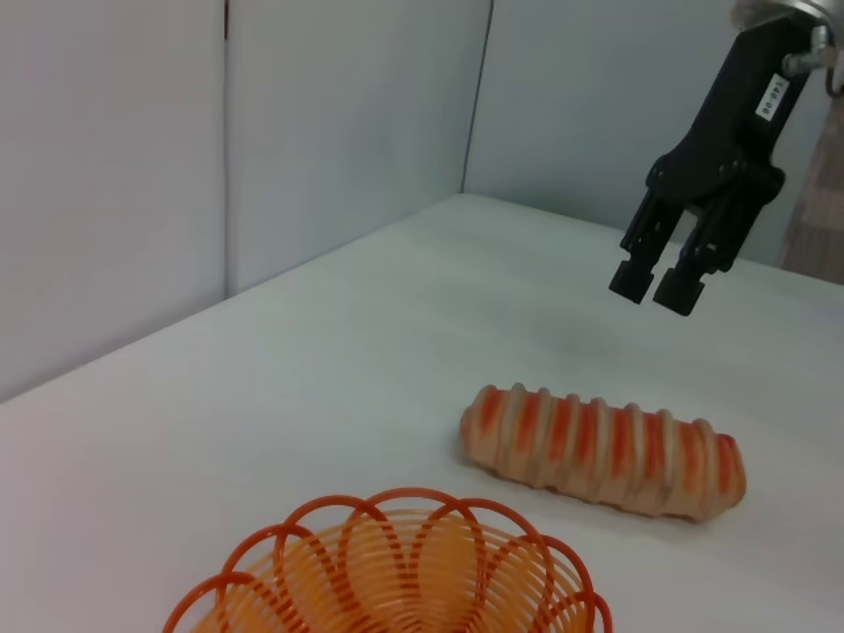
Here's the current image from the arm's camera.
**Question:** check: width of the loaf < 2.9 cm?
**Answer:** Nope

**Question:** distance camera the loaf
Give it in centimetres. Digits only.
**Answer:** 39.5

